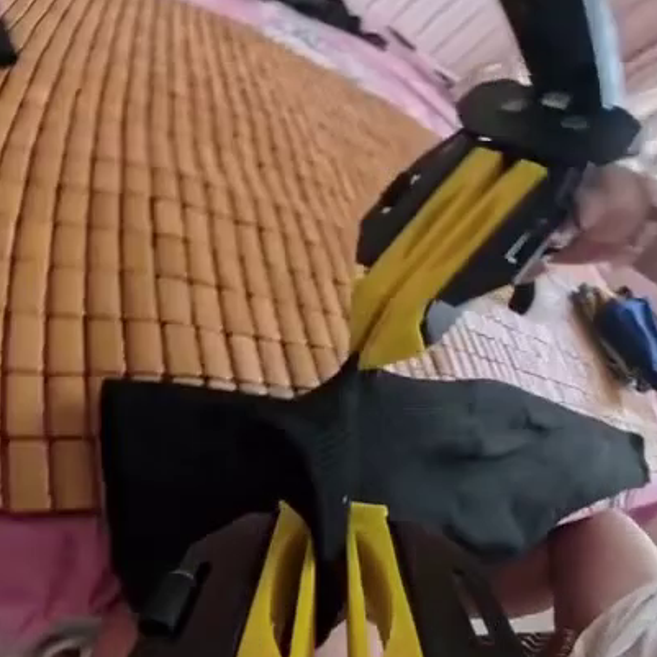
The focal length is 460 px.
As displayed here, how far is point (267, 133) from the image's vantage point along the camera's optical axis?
0.587 m

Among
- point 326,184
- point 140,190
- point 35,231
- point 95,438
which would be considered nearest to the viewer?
point 95,438

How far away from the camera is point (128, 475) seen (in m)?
0.226

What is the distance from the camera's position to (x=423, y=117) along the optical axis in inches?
46.39

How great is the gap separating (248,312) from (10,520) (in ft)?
0.760

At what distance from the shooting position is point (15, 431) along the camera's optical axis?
21.6 cm

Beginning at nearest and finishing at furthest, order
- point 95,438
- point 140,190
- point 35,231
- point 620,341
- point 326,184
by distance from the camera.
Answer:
point 95,438
point 35,231
point 140,190
point 326,184
point 620,341

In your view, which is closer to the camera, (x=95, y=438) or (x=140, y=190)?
(x=95, y=438)

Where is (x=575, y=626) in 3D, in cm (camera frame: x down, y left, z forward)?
(39.7, -36.4, 50.0)

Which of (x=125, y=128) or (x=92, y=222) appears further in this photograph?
(x=125, y=128)

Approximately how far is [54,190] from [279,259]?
0.661 feet

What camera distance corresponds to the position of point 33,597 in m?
0.193

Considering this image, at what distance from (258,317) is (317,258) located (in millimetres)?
122

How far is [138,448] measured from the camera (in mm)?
238

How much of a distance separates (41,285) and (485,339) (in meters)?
0.540

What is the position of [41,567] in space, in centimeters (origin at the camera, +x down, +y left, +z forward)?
(11.5, 15.9, 19.6)

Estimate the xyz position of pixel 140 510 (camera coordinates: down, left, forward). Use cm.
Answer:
(9.0, 10.2, 21.9)

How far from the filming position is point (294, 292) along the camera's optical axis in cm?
42.0

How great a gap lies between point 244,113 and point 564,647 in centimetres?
78.1

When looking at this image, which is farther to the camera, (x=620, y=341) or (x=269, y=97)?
(x=620, y=341)

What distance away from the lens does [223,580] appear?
0.081 metres

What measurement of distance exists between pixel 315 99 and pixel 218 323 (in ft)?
1.897

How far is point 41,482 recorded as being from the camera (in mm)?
208
